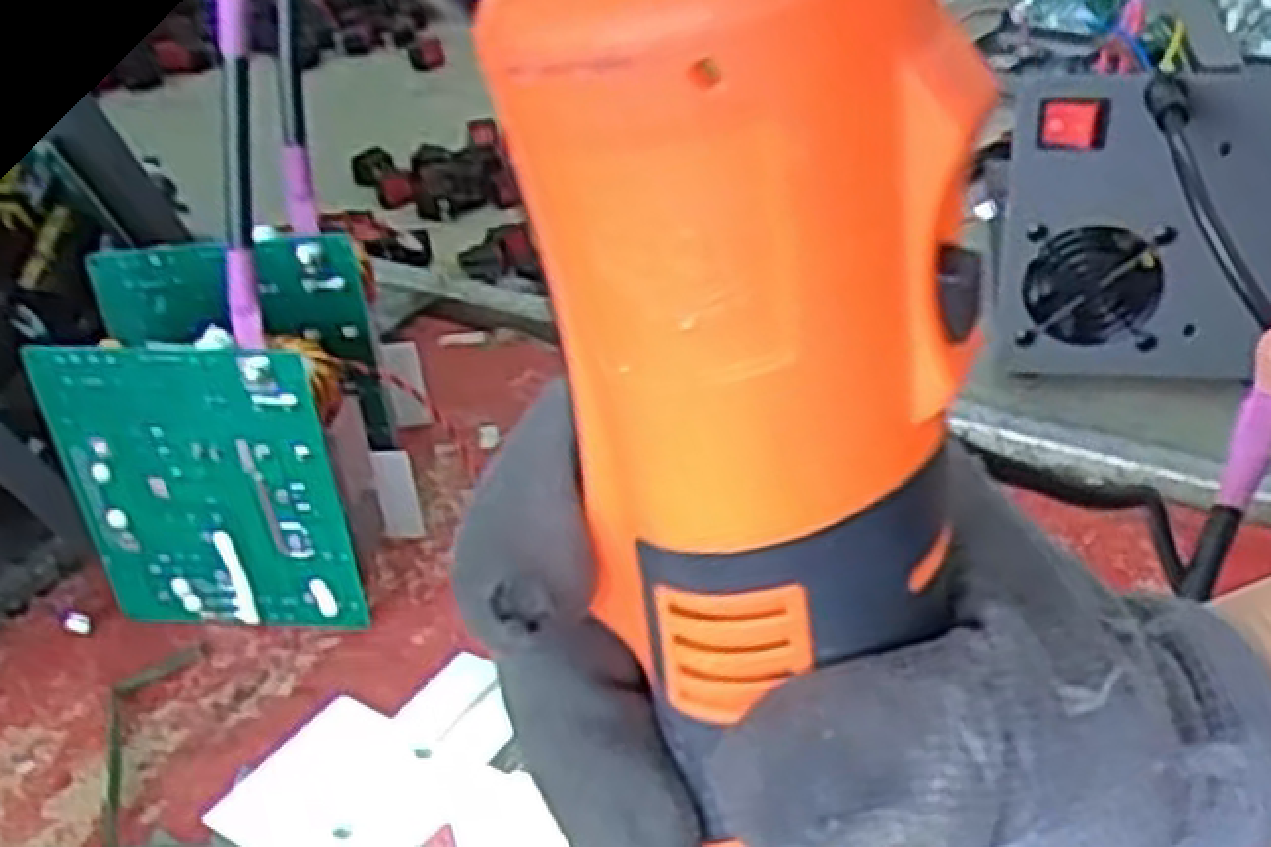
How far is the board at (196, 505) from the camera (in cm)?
63.7
